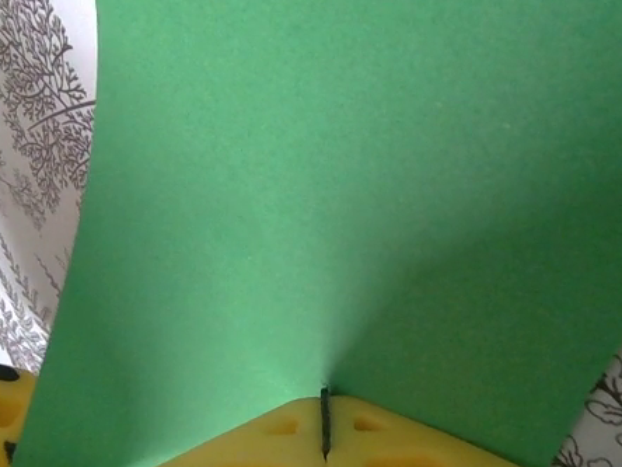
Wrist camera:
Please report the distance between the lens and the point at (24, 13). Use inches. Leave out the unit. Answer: 4.7
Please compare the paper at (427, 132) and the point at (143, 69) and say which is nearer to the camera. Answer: paper at (427, 132)
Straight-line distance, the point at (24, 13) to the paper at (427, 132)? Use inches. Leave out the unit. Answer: 4.0
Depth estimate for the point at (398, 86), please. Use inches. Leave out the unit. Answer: 2.5
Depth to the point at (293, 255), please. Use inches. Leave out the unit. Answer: 3.3
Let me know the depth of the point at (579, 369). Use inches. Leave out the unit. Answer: 2.4
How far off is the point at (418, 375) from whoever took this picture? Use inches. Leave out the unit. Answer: 3.0
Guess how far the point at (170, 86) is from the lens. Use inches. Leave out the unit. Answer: 3.5
